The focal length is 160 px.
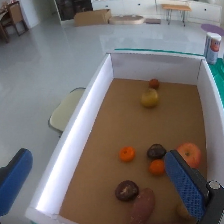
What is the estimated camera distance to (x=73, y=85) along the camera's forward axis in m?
1.516

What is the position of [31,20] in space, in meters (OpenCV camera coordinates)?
(-2.024, -2.319, 3.210)

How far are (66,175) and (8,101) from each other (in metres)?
1.633

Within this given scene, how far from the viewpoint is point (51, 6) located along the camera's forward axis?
3.526m

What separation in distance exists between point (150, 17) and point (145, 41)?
38.75 inches

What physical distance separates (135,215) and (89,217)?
0.090 meters

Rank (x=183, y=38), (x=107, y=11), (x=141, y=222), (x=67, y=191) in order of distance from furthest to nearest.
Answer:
(x=107, y=11), (x=183, y=38), (x=67, y=191), (x=141, y=222)

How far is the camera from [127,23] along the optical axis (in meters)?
2.346

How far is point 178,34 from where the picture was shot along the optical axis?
193.5cm

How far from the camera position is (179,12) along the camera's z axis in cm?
219.5

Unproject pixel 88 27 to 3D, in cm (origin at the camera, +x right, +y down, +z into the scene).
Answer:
(-39.0, -150.9, 255.5)

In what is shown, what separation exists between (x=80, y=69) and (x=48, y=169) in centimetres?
155.8

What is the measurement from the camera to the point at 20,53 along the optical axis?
2.337m

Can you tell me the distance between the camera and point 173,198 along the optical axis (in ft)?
0.880

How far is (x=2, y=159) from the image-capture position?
104.5 centimetres

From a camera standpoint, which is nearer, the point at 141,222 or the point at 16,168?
the point at 16,168

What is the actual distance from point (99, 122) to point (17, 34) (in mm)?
4073

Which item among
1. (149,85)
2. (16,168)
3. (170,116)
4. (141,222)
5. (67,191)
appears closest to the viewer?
(16,168)

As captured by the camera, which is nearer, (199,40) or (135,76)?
(135,76)

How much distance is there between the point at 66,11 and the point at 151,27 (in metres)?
1.817

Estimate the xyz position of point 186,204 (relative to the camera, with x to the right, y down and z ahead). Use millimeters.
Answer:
(43, 51, 71)

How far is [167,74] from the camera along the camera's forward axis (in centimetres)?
47.4

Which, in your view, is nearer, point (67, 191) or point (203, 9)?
point (67, 191)
